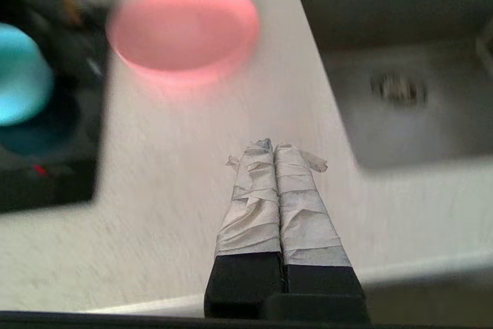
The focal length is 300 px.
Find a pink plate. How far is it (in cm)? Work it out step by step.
Position in the image: (182, 36)
Endpoints: (109, 39), (256, 39)
Apparent size = 256 - 109 = 147 px
True size ≈ 18.4 cm
Depth = focal length × true size / apparent size = 300 × 18.4 / 147 = 37.6 cm
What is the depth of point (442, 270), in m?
0.28
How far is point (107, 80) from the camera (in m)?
0.38
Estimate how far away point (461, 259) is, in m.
0.28
